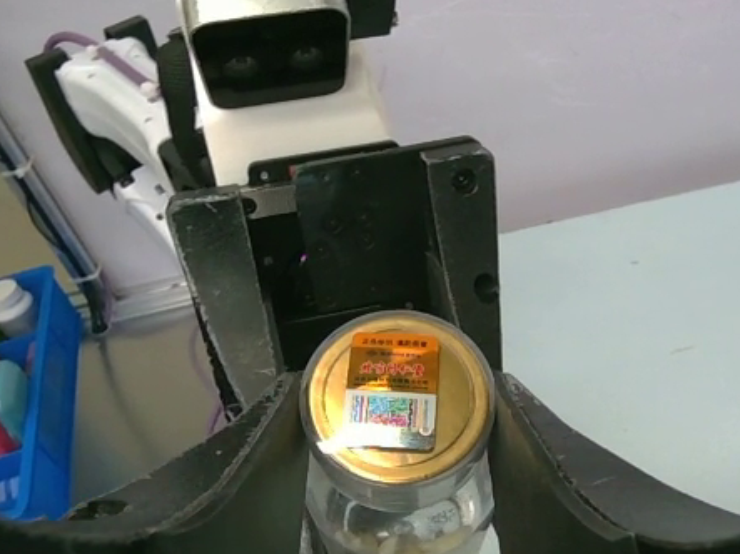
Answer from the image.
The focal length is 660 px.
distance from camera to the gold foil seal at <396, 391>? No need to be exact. Depth: 131 mm.
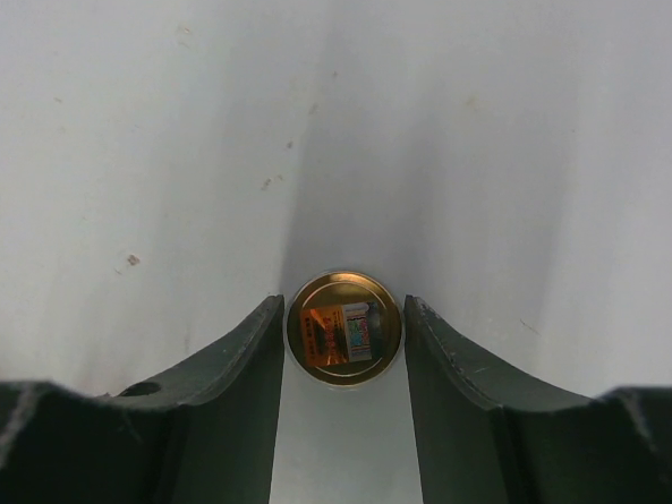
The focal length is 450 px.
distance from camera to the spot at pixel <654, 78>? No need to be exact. Depth: 146 mm.
